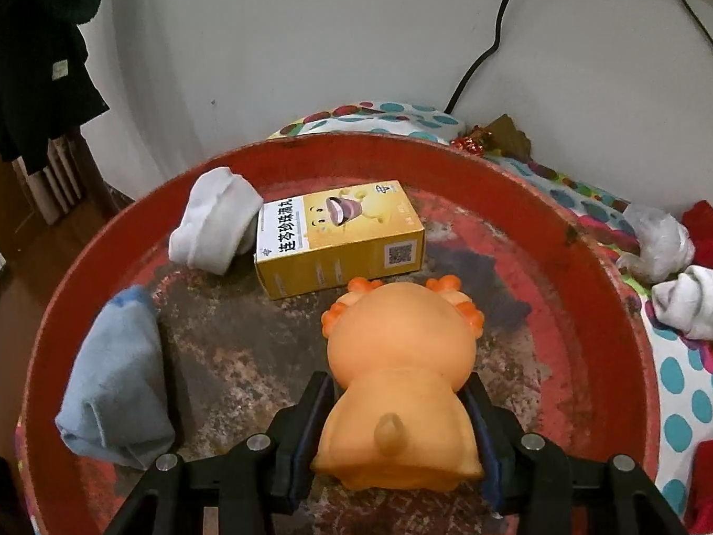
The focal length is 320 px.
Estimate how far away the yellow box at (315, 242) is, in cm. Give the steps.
Actual size: about 8.5 cm
Edge pixels: (256, 254), (420, 221)
Size in pixels = sqrt((420 - 256)^2 + (254 - 221)^2) = 167 px
Depth = focal length * actual size / size in pixels = 320 * 8.5 / 167 = 16.3 cm
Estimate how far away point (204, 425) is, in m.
0.121
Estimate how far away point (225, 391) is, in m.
0.133
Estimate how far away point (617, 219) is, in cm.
23.2
